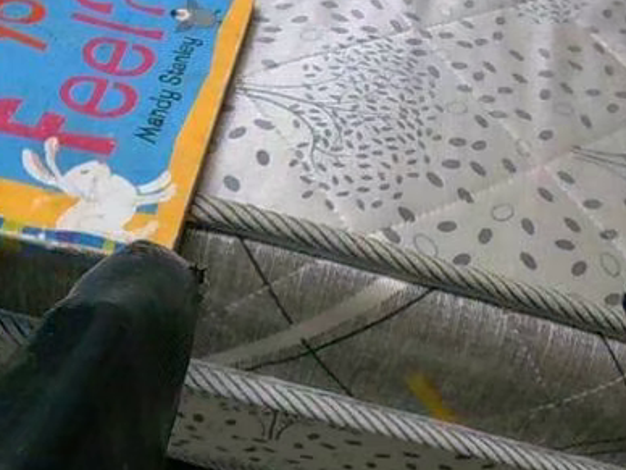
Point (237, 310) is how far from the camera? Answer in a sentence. The z-distance from the camera to point (237, 310) is 25.0 cm.
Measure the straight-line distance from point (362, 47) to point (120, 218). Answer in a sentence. A straight line from point (362, 47) to point (120, 218) would be 15.1 cm long.
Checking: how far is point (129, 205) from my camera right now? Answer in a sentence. The distance from the camera to point (129, 205) is 22.5 cm.
